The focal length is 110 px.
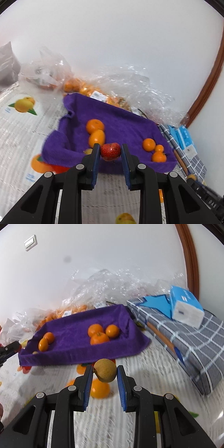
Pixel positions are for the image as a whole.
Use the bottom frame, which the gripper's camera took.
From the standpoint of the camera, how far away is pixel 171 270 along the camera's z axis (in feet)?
1.318

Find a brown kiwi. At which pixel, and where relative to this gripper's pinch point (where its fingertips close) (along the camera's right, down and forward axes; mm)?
[105, 372], offset (1, -4, -20)

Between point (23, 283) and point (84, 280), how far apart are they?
0.420 m

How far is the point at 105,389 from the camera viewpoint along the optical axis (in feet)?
0.471

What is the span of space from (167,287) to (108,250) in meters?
0.319

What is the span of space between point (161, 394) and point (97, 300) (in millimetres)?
394

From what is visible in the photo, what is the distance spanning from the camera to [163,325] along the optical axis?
0.197 meters

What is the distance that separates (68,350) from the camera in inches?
8.21

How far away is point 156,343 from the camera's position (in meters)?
0.225

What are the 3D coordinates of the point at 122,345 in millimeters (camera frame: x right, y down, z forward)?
(20, 18, 201)

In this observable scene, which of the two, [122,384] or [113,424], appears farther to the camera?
[113,424]

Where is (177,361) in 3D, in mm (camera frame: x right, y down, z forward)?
(124, 46, 169)

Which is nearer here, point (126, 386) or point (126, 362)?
point (126, 386)

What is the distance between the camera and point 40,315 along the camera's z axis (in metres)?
0.420

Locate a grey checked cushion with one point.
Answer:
(202,334)

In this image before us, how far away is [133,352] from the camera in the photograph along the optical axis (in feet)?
0.673

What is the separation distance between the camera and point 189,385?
12.8 centimetres

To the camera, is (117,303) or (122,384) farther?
(117,303)

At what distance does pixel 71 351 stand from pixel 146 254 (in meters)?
0.516
